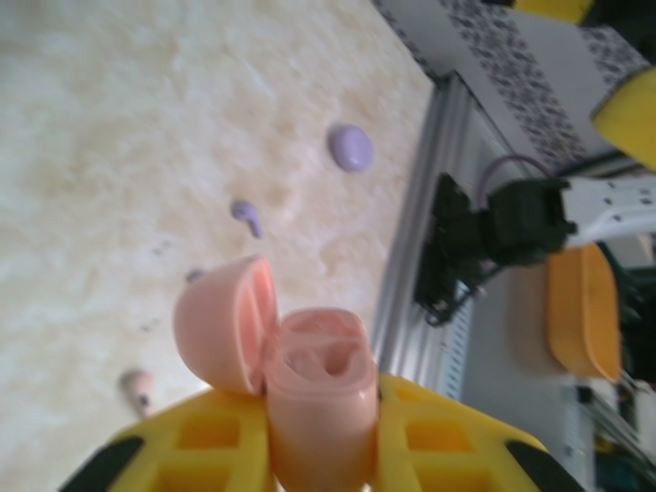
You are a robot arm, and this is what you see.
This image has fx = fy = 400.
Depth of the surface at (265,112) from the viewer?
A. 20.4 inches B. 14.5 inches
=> B. 14.5 inches
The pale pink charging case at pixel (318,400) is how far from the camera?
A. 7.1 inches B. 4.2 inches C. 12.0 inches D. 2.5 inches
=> D. 2.5 inches
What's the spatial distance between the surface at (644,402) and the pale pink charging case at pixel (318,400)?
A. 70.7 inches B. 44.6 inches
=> B. 44.6 inches
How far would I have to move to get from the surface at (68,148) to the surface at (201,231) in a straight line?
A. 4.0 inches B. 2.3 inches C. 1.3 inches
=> A. 4.0 inches
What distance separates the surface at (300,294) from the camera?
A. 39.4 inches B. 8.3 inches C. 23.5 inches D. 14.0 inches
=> D. 14.0 inches
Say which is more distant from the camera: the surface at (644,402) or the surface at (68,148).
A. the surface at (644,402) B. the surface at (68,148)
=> A. the surface at (644,402)
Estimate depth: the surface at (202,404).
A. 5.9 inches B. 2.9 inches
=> B. 2.9 inches
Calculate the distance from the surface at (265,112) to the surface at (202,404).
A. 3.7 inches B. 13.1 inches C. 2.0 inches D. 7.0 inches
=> B. 13.1 inches
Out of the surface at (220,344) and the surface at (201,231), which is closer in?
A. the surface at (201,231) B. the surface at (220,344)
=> B. the surface at (220,344)
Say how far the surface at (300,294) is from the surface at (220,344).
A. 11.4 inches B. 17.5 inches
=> A. 11.4 inches
